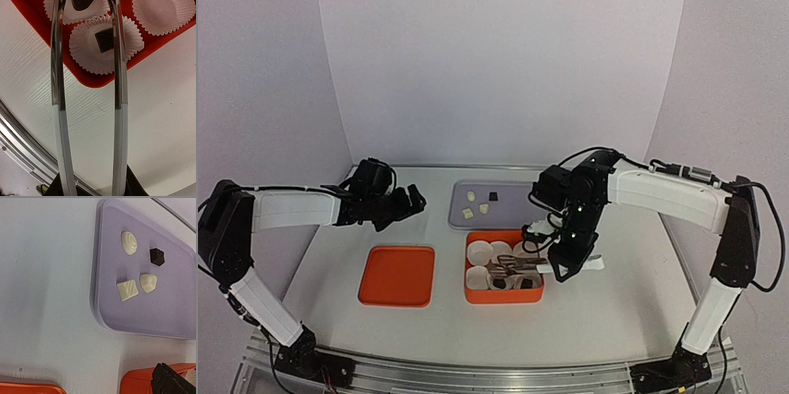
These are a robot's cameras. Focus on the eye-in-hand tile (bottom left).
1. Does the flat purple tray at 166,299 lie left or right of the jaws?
Right!
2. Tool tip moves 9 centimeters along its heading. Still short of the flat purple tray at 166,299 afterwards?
yes
